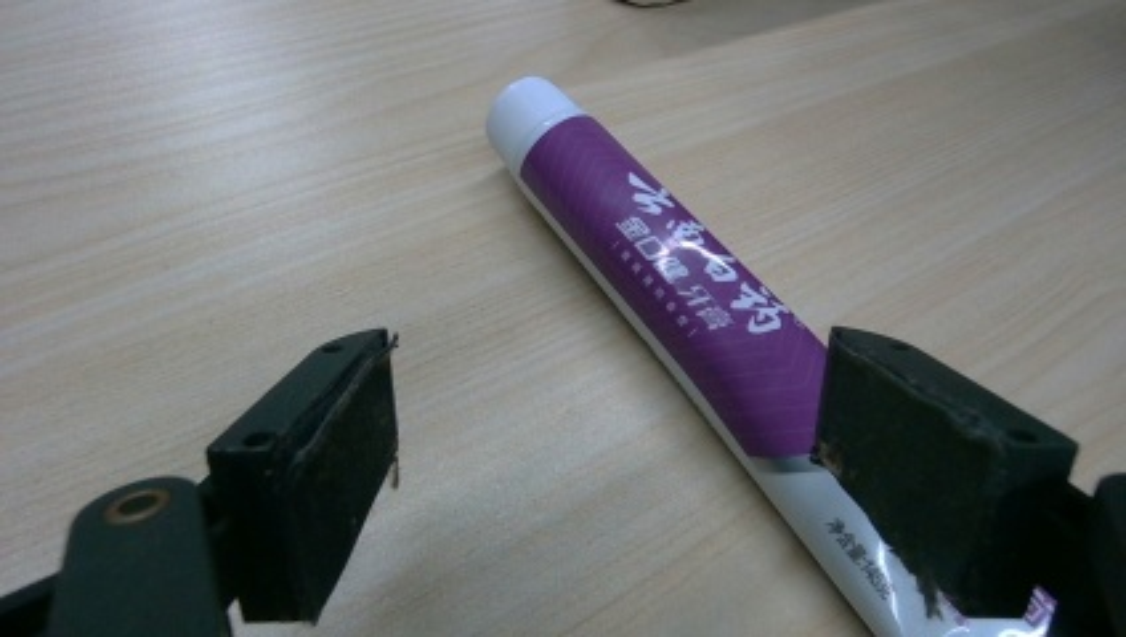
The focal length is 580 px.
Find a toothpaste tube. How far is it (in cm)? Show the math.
Location: (728, 338)
Opposite edges: (708, 420), (809, 330)
Apparent size = √((809 − 708)² + (420 − 330)²) = 135 px
True size ≈ 3.2 cm
Distance = focal length × true size / apparent size = 580 × 3.2 / 135 = 13.7 cm
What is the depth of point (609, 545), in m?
0.125
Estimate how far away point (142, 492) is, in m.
0.061
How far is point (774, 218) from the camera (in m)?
0.191
